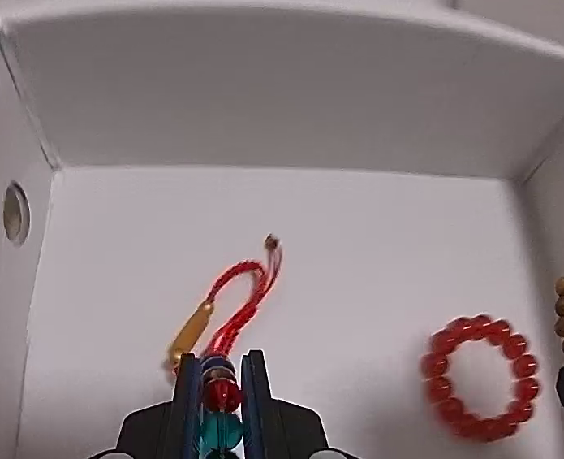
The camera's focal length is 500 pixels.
Prompt: Range to pixel [113, 192]? Give it in millimeters.
Response: 287 mm

Prompt: Report the depth value at the big white box at [289, 110]. Give it in millimeters. Don't guess: give 'skip' if it isn't shown.
Response: 264 mm

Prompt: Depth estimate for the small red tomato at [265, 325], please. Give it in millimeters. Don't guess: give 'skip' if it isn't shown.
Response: skip

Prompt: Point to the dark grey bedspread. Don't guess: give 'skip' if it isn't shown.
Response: skip

Prompt: Nearer to camera: pixel [206, 253], or pixel [140, 65]?
Response: Pixel [140, 65]

